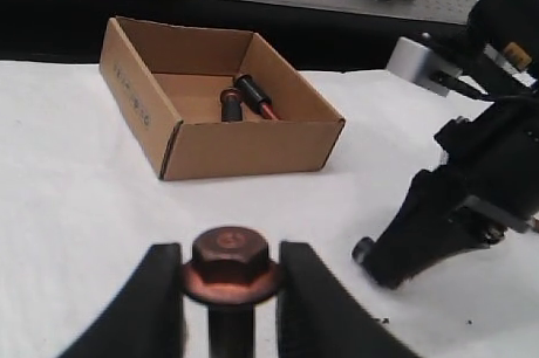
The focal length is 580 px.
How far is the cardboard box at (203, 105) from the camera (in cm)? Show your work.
Physical span ≈ 18.4 cm
Opposite edges: (113, 95), (345, 121)
Span in pixels = sqrt((345 - 113)^2 + (121 - 95)^2) = 233 px
Depth = focal length * physical span / span in pixels = 580 * 18.4 / 233 = 45.8 cm
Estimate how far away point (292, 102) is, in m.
0.504
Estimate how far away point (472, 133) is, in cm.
33.7
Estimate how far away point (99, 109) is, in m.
0.453
